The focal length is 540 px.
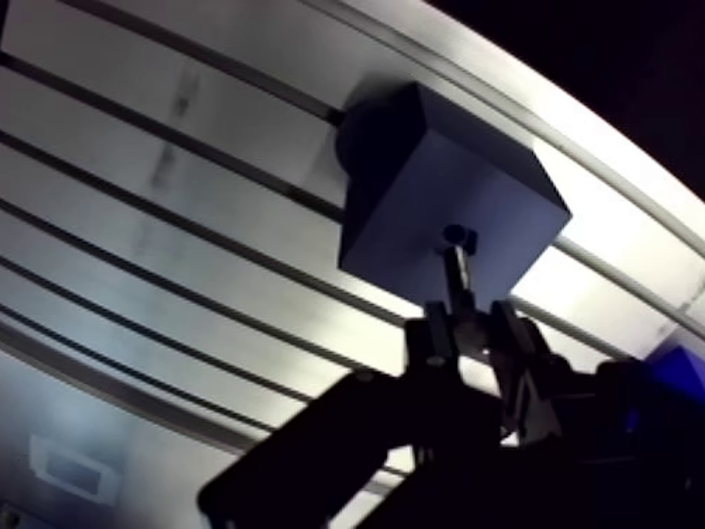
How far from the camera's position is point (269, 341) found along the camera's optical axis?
36.0 cm

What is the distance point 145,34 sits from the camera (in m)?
0.248

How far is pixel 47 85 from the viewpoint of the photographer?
0.260 metres

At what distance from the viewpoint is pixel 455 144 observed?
0.203 m

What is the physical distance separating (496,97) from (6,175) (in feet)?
0.983

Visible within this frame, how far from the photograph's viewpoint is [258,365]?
0.373m

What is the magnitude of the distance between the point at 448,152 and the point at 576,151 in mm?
116

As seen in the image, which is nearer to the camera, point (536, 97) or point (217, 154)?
point (536, 97)

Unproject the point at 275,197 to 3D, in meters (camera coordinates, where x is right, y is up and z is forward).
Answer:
(-0.043, 0.037, 0.298)

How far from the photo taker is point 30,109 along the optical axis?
0.267 m

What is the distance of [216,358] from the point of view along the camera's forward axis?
1.216 feet

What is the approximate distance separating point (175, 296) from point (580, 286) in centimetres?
26.1

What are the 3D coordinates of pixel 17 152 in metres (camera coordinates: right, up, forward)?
(-0.209, 0.070, 0.284)

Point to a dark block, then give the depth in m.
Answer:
[441, 197], 0.215 m

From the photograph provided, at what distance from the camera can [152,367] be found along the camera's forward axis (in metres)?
0.382

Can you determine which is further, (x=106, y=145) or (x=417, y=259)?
(x=106, y=145)

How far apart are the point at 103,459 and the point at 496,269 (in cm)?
40.5

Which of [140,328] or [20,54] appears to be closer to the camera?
[20,54]
